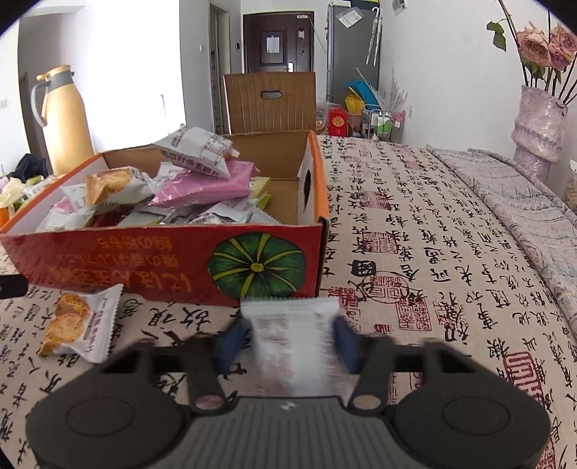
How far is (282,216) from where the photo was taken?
274 millimetres

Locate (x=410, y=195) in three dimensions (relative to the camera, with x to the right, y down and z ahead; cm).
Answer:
(16.1, -8.7, 32.5)

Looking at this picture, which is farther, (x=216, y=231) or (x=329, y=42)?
(x=329, y=42)

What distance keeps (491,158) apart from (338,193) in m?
0.470

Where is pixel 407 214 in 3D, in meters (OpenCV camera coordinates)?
(0.134, -0.053, 0.281)

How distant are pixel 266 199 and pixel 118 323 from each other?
0.624 feet

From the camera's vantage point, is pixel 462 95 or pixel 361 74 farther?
pixel 361 74

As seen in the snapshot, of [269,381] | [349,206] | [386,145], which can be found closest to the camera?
[269,381]

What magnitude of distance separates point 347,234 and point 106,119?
11.010 feet

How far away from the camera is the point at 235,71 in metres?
3.330

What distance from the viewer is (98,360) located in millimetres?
130

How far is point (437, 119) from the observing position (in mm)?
1072

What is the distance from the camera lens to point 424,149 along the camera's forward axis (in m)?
0.538

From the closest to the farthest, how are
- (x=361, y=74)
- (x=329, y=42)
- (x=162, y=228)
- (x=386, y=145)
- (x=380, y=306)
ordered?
(x=162, y=228)
(x=380, y=306)
(x=386, y=145)
(x=329, y=42)
(x=361, y=74)

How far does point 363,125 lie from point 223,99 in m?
2.346

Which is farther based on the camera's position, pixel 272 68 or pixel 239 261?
pixel 272 68

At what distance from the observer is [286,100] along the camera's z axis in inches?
38.61

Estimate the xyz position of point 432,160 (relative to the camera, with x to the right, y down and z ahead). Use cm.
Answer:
(29.9, -21.1, 47.6)

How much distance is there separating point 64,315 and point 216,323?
5.04 inches

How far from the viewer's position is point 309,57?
3433 millimetres

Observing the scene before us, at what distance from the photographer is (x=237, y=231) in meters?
0.135

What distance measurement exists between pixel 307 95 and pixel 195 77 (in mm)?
2156

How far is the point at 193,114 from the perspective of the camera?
246.8 centimetres
